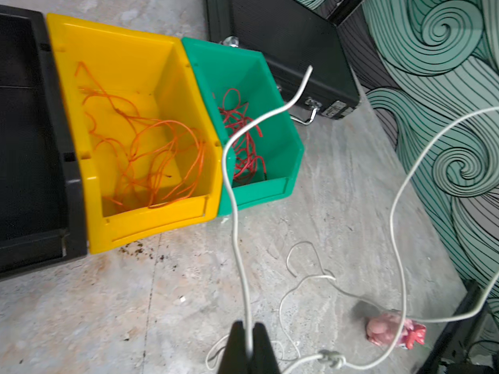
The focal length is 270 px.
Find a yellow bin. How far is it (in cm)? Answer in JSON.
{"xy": [139, 66], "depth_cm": 28.9}
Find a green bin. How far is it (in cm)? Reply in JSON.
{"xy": [224, 66], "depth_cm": 34.6}
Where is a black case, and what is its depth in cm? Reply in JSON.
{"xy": [254, 13], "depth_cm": 42.6}
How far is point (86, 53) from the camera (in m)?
0.25
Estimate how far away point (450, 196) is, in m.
0.65
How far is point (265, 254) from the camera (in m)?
0.34
